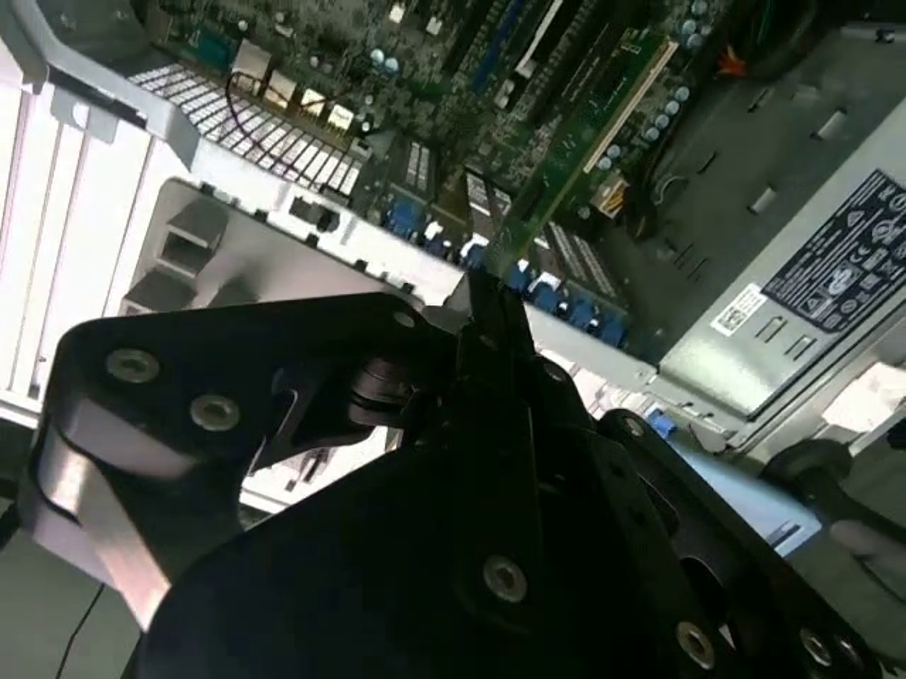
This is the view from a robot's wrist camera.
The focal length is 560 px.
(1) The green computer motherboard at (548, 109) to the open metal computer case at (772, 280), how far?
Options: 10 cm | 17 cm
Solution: 17 cm
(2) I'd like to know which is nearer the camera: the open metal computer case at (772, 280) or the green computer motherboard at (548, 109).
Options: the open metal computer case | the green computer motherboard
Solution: the open metal computer case
